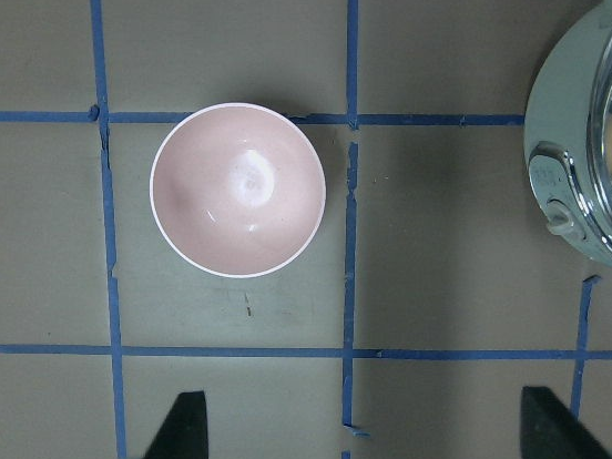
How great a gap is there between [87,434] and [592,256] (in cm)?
53.3

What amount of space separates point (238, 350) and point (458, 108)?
32.8 centimetres

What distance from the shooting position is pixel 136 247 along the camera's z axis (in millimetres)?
520

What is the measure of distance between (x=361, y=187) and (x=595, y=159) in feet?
0.684

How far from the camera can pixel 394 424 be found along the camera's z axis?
0.546m

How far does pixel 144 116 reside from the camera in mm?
495

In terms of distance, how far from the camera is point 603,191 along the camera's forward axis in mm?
359

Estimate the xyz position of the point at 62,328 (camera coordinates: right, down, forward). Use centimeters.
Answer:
(-25.1, 10.2, 53.9)

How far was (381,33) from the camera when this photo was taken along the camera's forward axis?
1.550 ft

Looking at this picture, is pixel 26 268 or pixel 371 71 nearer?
pixel 371 71

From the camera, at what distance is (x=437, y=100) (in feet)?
1.581

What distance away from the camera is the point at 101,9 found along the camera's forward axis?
47.7 cm

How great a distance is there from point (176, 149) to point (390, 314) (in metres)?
0.264

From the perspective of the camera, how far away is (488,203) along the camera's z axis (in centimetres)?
49.9

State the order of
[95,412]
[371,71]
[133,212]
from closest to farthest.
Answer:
[371,71]
[133,212]
[95,412]

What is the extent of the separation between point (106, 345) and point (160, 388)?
7.1 cm

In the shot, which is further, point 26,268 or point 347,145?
point 26,268

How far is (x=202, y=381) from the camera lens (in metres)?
0.545

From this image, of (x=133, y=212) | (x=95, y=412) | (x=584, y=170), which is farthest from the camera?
(x=95, y=412)

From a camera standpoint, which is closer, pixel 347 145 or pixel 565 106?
pixel 565 106

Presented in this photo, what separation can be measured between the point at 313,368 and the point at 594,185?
320 mm

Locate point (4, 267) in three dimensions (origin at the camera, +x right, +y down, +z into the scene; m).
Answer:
(-0.304, 0.039, 0.528)

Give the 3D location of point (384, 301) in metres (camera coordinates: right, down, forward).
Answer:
(0.080, 0.073, 0.521)
